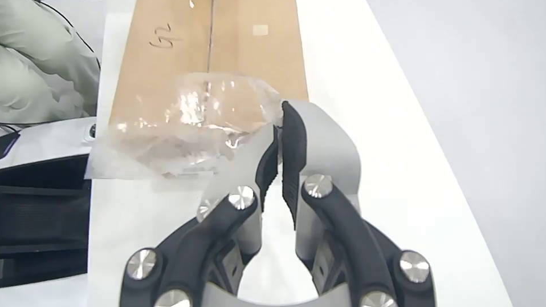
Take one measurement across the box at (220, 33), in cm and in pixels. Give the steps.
Real size ~ 24.0 cm
Edges: (125, 45), (298, 25)
Size in pixels = sqrt((298 - 125)**2 + (45 - 25)**2) = 174 px
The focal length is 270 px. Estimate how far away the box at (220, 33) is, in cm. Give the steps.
Distance = focal length * real size / size in pixels = 270 * 24.0 / 174 = 37.2 cm
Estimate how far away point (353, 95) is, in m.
0.503
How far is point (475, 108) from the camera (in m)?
1.176
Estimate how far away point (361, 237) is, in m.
0.072
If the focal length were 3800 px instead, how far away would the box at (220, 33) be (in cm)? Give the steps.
Distance = focal length * real size / size in pixels = 3800 * 24.0 / 174 = 524.1 cm
